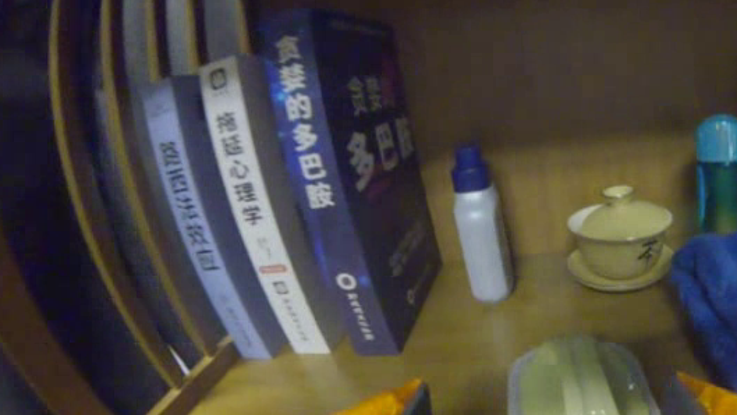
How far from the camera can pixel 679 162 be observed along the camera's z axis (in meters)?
0.337

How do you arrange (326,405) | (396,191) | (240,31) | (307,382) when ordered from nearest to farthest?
(326,405)
(307,382)
(396,191)
(240,31)

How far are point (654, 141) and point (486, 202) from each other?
17.5 cm

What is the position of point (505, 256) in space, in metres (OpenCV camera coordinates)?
(0.105, 0.045, 0.343)

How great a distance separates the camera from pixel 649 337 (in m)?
0.239

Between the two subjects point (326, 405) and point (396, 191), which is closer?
point (326, 405)

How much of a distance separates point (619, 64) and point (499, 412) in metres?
0.332

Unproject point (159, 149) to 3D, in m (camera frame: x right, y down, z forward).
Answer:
(-0.162, -0.047, 0.314)

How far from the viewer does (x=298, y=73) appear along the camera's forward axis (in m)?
0.269

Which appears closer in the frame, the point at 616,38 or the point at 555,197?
the point at 616,38

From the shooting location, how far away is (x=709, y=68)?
0.986 ft

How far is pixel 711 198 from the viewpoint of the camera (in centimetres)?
26.2

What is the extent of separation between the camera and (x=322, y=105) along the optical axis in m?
0.272

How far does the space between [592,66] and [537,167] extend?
117mm

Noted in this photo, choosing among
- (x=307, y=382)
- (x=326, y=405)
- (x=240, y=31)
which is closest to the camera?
(x=326, y=405)

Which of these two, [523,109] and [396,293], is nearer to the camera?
[396,293]

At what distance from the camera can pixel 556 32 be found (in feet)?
1.134

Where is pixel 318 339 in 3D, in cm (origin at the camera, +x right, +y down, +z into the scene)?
(-4.4, 11.1, 33.4)

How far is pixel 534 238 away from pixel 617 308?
0.444 feet

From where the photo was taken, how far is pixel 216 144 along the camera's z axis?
1.005 feet

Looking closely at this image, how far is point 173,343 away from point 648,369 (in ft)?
1.070

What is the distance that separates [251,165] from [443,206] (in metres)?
0.200

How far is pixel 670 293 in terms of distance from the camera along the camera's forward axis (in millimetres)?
274
